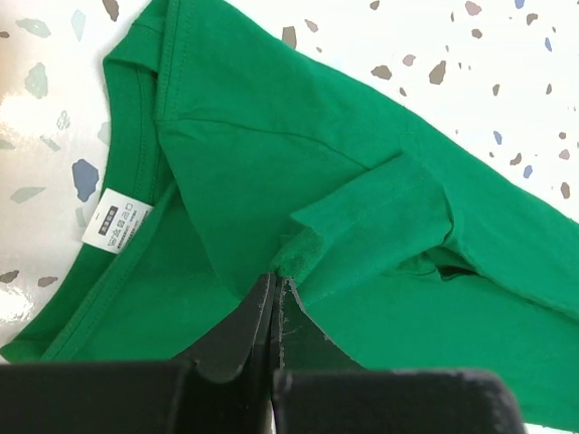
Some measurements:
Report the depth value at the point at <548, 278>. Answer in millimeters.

371

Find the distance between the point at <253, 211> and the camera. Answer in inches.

9.6

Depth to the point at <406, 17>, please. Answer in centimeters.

29.7

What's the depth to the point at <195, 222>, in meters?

0.230

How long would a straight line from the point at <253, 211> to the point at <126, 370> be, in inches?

8.3

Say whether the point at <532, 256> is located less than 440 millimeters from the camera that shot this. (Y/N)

Y

